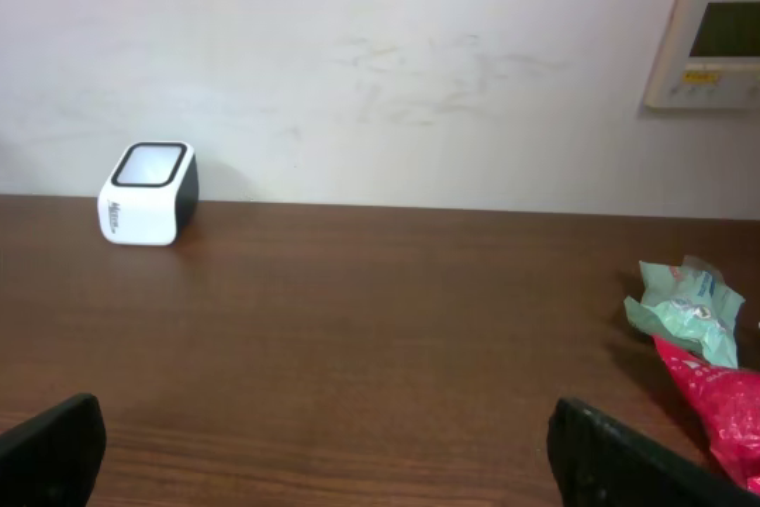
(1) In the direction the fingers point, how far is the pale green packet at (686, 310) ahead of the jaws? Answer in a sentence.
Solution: The pale green packet at (686, 310) lies ahead of the gripper tips, along the gripper axis, by 0.231 m.
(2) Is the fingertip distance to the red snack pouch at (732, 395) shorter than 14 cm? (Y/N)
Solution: N.
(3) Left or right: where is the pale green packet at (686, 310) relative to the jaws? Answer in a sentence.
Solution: Aligning the TCP with the pale green packet at (686, 310) requires a shift to the right.
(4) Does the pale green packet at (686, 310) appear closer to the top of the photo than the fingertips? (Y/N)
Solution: Y.
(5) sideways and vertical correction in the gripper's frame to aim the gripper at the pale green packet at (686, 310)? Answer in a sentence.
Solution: The alignment correction needed for the pale green packet at (686, 310) in gripper coordinates is 0.280 m to the right and 0.116 m down.
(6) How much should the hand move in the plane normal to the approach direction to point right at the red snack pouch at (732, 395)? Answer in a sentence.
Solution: The sideways and vertical offset from the gripper's axis to the red snack pouch at (732, 395) is 0.251 m to the right and 0.125 m down.
